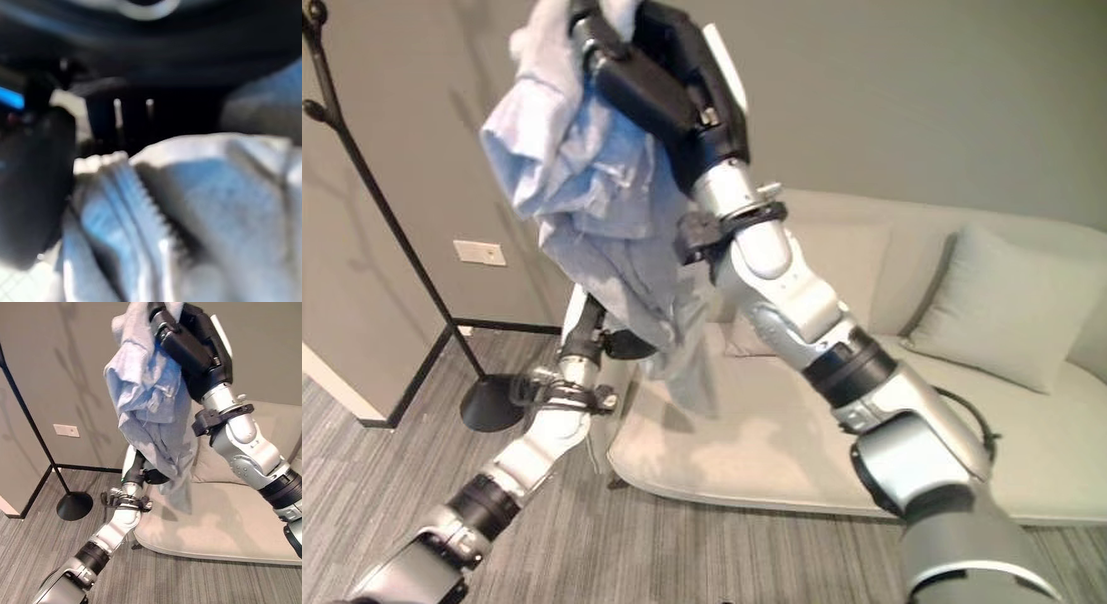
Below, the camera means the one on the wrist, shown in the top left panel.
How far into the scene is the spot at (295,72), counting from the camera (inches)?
4.2 inches
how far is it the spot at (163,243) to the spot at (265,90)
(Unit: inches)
3.7 inches
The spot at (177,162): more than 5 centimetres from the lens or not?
yes
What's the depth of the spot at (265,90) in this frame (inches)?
4.5 inches
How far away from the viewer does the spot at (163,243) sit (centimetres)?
7.2 centimetres
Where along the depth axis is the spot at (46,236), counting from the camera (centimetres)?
7.9 centimetres
